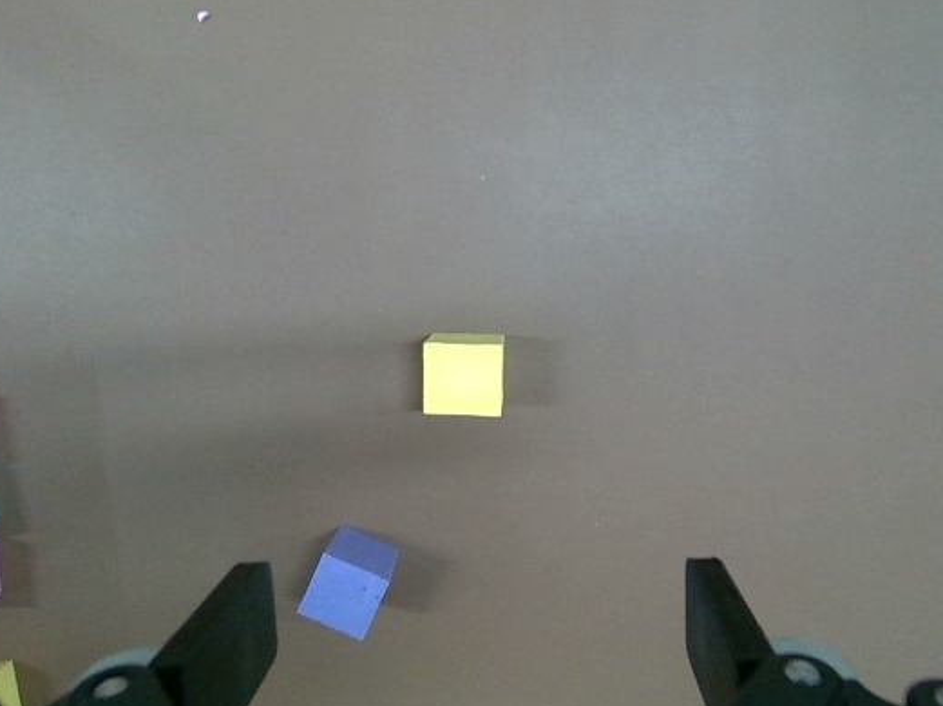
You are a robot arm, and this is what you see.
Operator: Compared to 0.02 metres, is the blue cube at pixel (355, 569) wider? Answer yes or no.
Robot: Yes
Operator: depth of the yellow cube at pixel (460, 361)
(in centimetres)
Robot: 56.2 centimetres
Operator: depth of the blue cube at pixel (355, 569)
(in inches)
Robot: 22.8 inches
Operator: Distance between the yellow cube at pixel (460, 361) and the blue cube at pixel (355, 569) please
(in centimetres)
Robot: 19.6 centimetres
